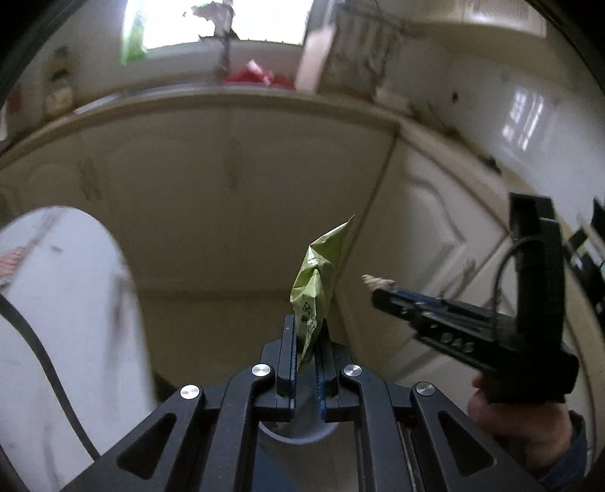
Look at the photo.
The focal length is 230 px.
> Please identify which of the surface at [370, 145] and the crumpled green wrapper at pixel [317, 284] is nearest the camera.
the crumpled green wrapper at pixel [317, 284]
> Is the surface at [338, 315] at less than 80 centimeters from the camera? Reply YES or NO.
NO
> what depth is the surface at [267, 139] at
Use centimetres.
~51.8 centimeters
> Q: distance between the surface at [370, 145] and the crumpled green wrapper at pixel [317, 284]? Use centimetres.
~58.2 centimeters
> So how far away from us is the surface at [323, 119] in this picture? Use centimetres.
~50.2 centimeters
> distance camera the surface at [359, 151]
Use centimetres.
~57.6 centimeters
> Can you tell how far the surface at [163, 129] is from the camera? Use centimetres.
~44.1 centimeters
